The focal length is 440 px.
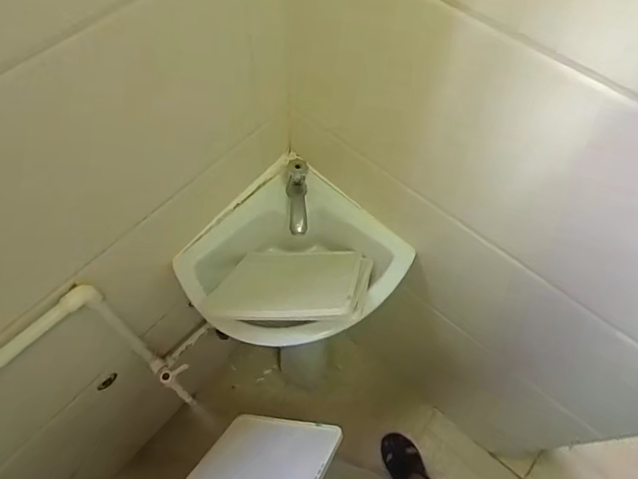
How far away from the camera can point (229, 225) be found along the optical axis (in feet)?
2.77

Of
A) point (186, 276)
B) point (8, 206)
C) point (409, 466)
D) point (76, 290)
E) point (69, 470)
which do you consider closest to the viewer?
point (8, 206)

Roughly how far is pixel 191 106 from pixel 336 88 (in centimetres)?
25.8

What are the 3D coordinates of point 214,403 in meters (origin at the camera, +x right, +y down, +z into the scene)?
(-0.329, 0.515, 1.379)

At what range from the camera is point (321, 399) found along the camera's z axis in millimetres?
1410

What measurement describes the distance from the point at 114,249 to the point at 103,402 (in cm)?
40.0

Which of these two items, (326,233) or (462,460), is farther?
(462,460)

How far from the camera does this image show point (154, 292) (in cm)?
85.2

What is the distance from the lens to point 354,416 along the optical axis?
137.0 cm

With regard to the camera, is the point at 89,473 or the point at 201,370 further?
the point at 201,370

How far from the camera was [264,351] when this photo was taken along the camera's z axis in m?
1.41

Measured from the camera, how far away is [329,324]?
744 mm

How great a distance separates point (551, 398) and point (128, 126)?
3.314ft

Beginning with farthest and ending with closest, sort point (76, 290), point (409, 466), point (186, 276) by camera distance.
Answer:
1. point (409, 466)
2. point (186, 276)
3. point (76, 290)

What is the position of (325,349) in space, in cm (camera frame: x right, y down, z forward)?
(2.1, 35.7, 142.5)

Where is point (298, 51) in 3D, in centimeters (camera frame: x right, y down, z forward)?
(-3.3, -30.2, 70.6)

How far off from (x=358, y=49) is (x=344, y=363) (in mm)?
988

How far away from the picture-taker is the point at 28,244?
22.05 inches

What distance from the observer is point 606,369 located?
89.6 cm

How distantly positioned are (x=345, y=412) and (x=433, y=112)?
104.8 centimetres

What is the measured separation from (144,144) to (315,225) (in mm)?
385

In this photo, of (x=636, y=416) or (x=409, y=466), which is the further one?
(x=409, y=466)

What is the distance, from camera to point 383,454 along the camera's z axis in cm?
129.3
